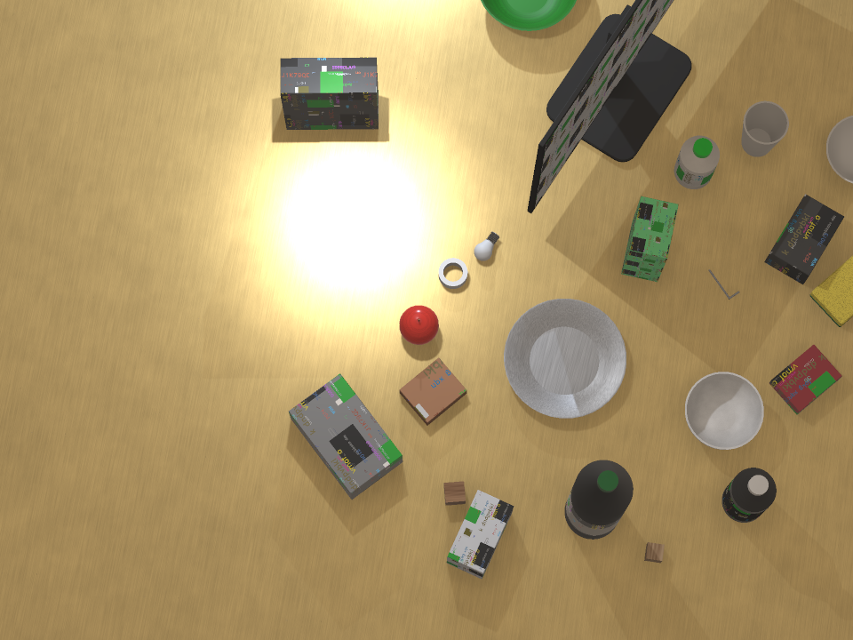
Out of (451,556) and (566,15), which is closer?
(451,556)

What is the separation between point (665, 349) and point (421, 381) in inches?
15.72

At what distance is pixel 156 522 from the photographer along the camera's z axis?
11.697 feet

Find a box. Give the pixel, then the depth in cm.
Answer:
(805, 380), 359.3 cm

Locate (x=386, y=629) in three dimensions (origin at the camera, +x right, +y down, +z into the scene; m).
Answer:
(-0.062, 0.487, 3.528)

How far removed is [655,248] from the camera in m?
3.52

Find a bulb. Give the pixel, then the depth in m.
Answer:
[486, 247], 3.642 m

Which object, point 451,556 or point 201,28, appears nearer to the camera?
point 451,556

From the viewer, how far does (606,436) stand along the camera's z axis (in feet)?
11.81

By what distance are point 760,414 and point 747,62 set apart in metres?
0.61

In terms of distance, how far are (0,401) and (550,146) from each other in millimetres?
994

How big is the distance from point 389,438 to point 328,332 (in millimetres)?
221

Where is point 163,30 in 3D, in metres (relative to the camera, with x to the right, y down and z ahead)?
(-0.439, -0.484, 3.755)

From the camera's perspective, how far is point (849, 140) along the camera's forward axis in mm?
3711

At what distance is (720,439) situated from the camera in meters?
3.59

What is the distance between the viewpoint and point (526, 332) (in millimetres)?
3626

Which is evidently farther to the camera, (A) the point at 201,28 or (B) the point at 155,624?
(A) the point at 201,28

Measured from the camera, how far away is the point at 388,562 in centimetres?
355.2

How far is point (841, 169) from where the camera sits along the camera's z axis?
12.119 ft
